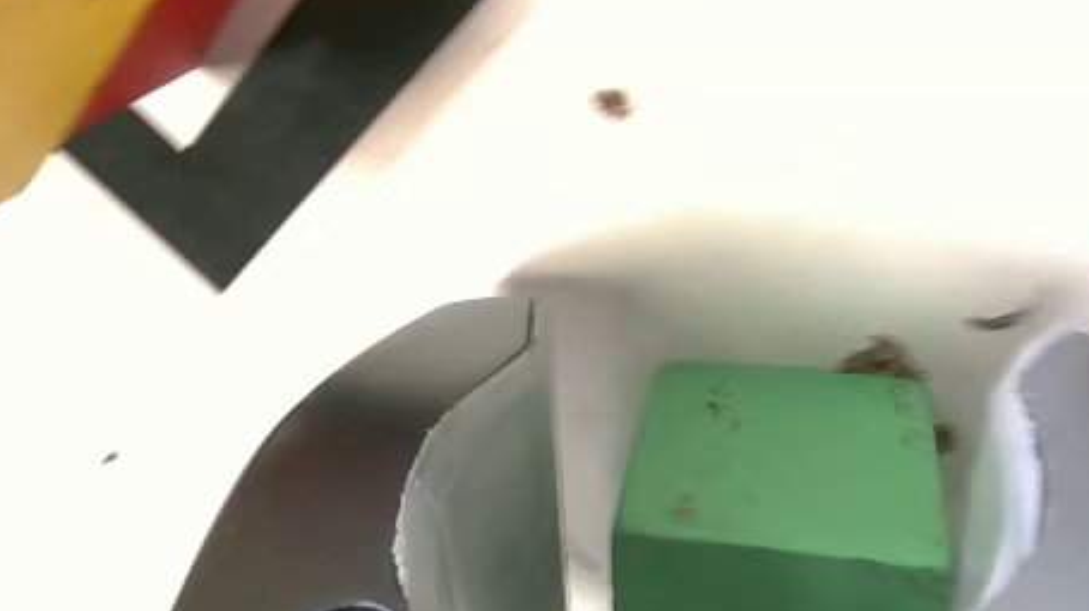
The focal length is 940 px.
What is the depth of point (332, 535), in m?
0.080
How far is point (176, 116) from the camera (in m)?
0.142
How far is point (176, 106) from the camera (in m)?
0.141
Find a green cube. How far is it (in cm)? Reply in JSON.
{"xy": [780, 535], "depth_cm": 10.9}
